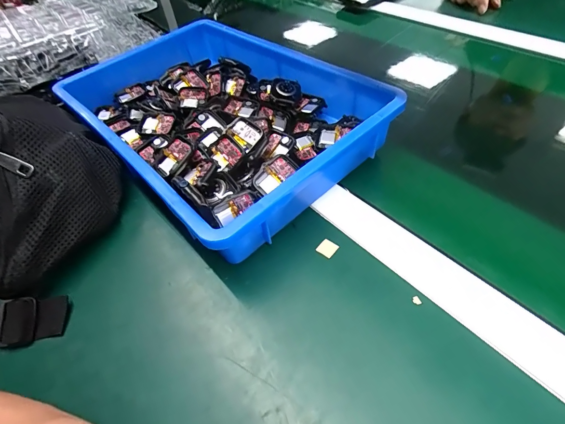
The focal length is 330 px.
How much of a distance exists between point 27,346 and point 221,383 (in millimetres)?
168

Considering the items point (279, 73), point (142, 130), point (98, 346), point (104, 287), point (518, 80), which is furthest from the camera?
point (518, 80)

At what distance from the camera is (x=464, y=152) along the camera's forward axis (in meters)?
1.002

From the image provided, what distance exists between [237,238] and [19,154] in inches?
8.20

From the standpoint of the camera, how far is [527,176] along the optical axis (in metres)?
0.962

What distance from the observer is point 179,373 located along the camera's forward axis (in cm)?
24.6

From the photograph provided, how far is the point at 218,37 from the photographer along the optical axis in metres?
0.512

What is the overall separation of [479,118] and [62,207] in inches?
43.00

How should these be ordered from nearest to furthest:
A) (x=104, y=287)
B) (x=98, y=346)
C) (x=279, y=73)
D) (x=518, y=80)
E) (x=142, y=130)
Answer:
(x=98, y=346)
(x=104, y=287)
(x=142, y=130)
(x=279, y=73)
(x=518, y=80)

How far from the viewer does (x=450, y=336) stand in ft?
0.782

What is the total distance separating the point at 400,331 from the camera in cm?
24.8

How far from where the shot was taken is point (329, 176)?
1.025ft

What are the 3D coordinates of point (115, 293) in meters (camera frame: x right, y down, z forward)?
(-0.149, 0.073, 0.296)

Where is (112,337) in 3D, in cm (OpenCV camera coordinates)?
(-13.8, 10.2, 26.7)

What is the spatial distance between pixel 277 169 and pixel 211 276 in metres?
0.114

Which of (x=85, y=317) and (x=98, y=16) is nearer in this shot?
(x=85, y=317)

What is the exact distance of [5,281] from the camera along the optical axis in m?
0.269

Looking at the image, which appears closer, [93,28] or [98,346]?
[98,346]

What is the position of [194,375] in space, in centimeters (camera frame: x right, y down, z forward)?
(-6.5, 12.0, 24.4)

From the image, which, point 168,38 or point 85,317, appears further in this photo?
point 168,38

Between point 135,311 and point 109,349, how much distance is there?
0.033m

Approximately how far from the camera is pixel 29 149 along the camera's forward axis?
11.49 inches

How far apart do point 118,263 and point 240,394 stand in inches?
6.67
